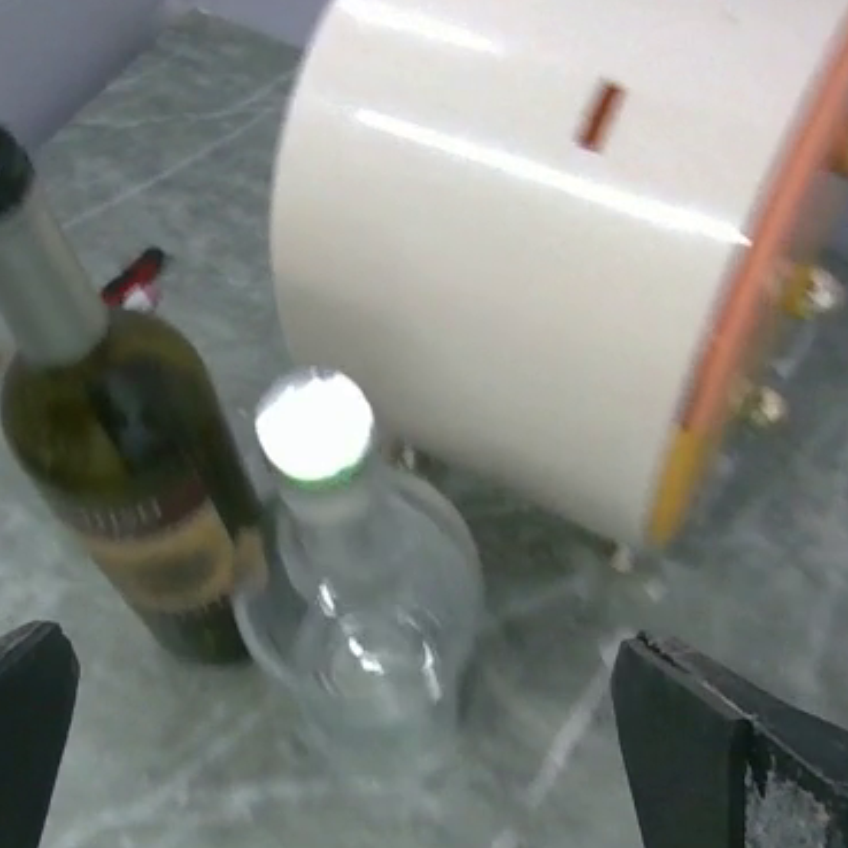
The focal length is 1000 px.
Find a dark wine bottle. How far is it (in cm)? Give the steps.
Location: (109, 405)
Endpoints: (12, 447), (182, 337)
Size in pixels = sqrt((182 - 12)^2 + (447 - 337)^2) = 202 px
True size: about 6.8 cm
Distance = focal length * true size / size in pixels = 1000 * 6.8 / 202 = 33.7 cm
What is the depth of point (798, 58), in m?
0.30
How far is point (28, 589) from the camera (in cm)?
52.4
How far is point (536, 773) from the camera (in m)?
0.46
